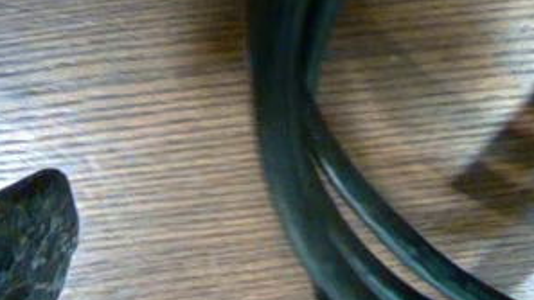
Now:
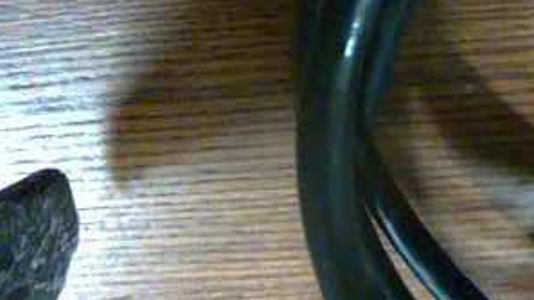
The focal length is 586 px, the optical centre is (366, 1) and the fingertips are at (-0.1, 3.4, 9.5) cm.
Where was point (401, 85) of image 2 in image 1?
[338, 59]
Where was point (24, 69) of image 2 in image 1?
[10, 58]
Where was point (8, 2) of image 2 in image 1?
out of view
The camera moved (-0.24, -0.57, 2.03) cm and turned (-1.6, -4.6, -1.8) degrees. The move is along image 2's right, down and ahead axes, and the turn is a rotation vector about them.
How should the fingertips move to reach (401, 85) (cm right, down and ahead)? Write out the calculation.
Same point in image 1: (338, 59)
Lens distortion: small
With the camera's turn undone = (338, 59) rotated by (1.6, 4.6, 1.8) degrees = (384, 42)
Parallax in y = 42 - 85 = -43 px
Pixels from centre = 42 - 1 = 41 px
Depth = (focal length * move down - pixels from centre * move ahead) / parallax = (586 * (-0.57) - 41 * 2.03) / (-43) = (-334.02 - 83.23) / (-43) = -417.25 / (-43) = 9.7 cm
Right of the camera = (x - centre x) * depth / focal length = (401 - 366) * 9.7 / 586 = 0.6 cm
Down from the camera = (y - centre y) * depth / focal length = (85 - 1) * 9.7 / 586 = 1.4 cm
Offset = (right, down, depth) - fingertips = (0.6, 1.4, 9.7) - (-0.1, 3.4, 9.5) = (0.7, -2.0, 0.2) cm
Between the fingers? maybe
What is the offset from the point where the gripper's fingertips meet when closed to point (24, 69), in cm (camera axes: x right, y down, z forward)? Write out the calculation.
Same point in image 1: (10, 58)
Lens distortion: small
With the camera's turn undone = (10, 58) rotated by (1.6, 4.6, 1.8) degrees = (71, 29)
Parallax in x = 71 - 24 = 47 px
Pixels from centre = 71 - 366 = -295 px
Depth = (focal length * move right - pixels from centre * move ahead) / parallax = (586 * (-0.24) - (-295) * 2.03) / 47 = (-140.64 - (-598.85)) / 47 = 458.21 / 47 = 9.7 cm
Right of the camera = (x - centre x) * depth / focal length = (24 - 366) * 9.7 / 586 = -5.7 cm
Down from the camera = (y - centre y) * depth / focal length = (69 - 1) * 9.7 / 586 = 1.1 cm
Offset = (right, down, depth) - fingertips = (-5.7, 1.1, 9.7) - (-0.1, 3.4, 9.5) = (-5.6, -2.3, 0.2) cm
Between the fingers? no
